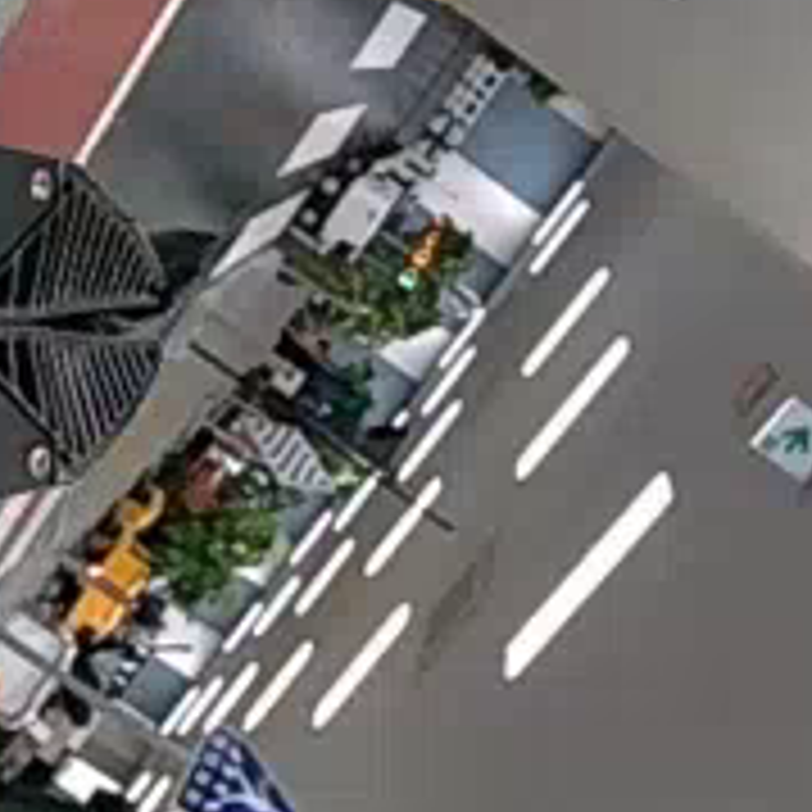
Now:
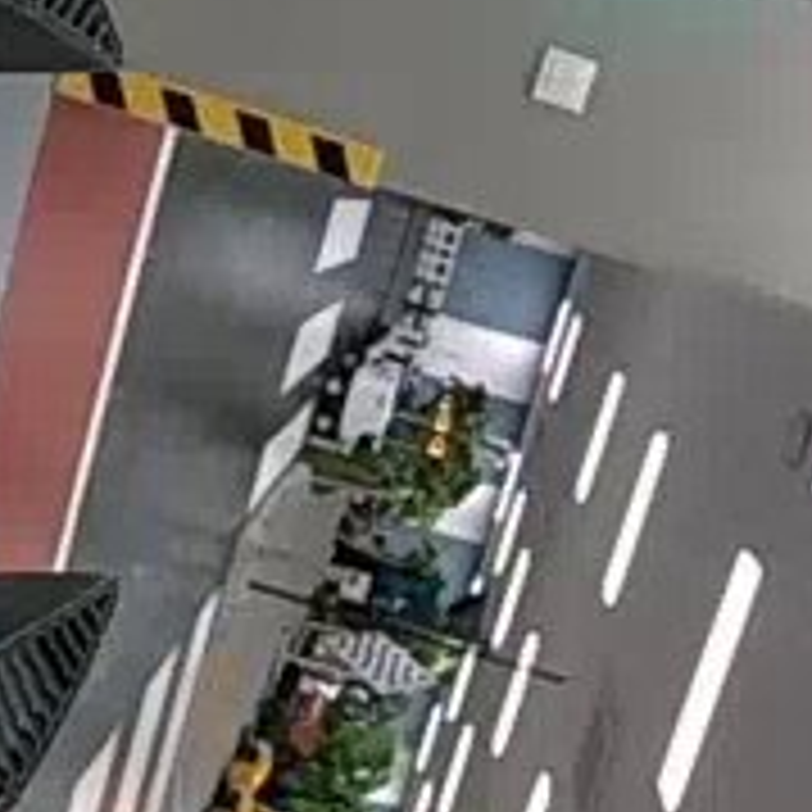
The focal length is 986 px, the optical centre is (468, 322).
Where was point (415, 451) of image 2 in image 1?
[386, 273]
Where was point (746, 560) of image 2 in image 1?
[662, 482]
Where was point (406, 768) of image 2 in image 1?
[280, 557]
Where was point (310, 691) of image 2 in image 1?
[216, 460]
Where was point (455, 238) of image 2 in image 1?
[495, 82]
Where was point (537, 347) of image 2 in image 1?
[536, 216]
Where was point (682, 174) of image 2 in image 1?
[751, 98]
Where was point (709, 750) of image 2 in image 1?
[565, 636]
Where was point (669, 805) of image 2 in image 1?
[510, 671]
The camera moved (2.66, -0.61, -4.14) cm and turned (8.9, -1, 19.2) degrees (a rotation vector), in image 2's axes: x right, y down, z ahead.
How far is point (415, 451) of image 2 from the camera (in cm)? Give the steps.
Match in image 1: (386, 273)
Lens distortion: small
Without the rotation = (386, 273) rotated by (-8.9, 1, -19.2) degrees = (417, 451)
Disparity in x = 417 - 415 = 2 px, too small to triangulate
Depth by eye ~ 959.5 cm
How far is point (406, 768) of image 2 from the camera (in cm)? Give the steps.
Match in image 1: (280, 557)
Lens distortion: small
Without the rotation = (280, 557) rotated by (-8.9, 1, -19.2) degrees = (406, 773)
Disparity in y = 773 - 768 = 5 px, too small to triangulate
Depth by eye ~ 1202.0 cm
